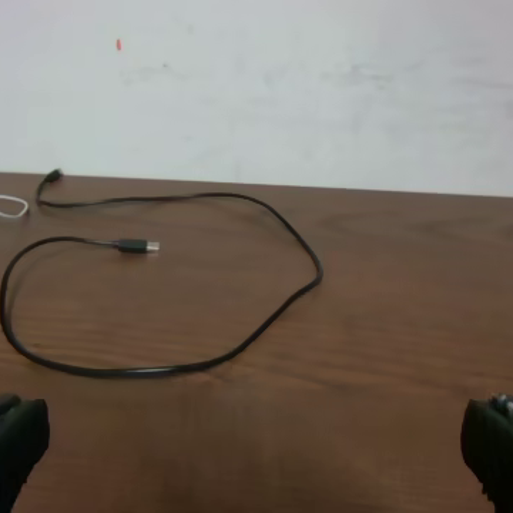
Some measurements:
Check whether the black USB plug @ (x=127, y=244) sits less than 30 inches away from the jaw tips.
A: No
B: Yes
B
